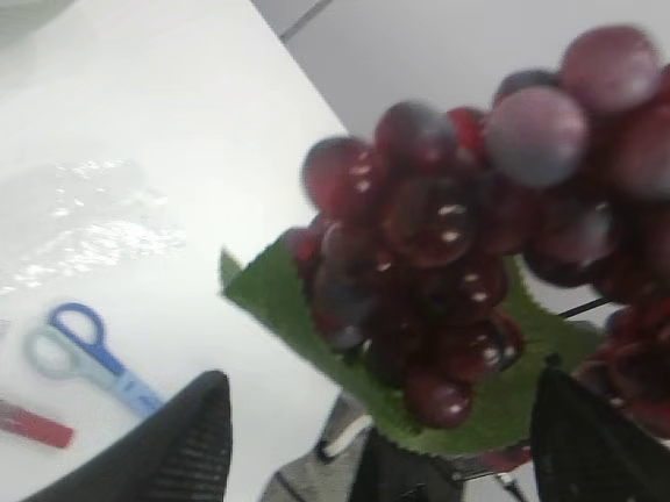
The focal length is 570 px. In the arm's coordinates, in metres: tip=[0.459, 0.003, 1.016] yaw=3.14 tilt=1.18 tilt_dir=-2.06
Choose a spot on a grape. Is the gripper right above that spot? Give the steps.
Grape: pixel (611, 66)
Spot straight below the gripper: left of the image
Error right in the image ≈ -0.017 m (measured in the arm's xy plane; from this camera angle, the point appears right of the landing spot)
Error up in the image ≈ 0.044 m
Image right, in the arm's axes = (cos(yaw), sin(yaw)) = (cos(3.14), sin(3.14)) = (-1.000, 0.002)
Image up, in the arm's axes = (-sin(yaw), cos(yaw)) = (-0.002, -1.000)
Move = error right · image right + error up · image up = -0.017 · (-1.000, 0.002) + 0.044 · (-0.002, -1.000) = (0.017, -0.044) m
Goal = tip + move = (0.459, 0.003) + (0.017, -0.044) = (0.476, -0.041) m
Length of the move = √(0.017² + (-0.044)²) = 0.047 m
Lined up (within 0.02 m)? 0.047 ≥ 0.02, so no
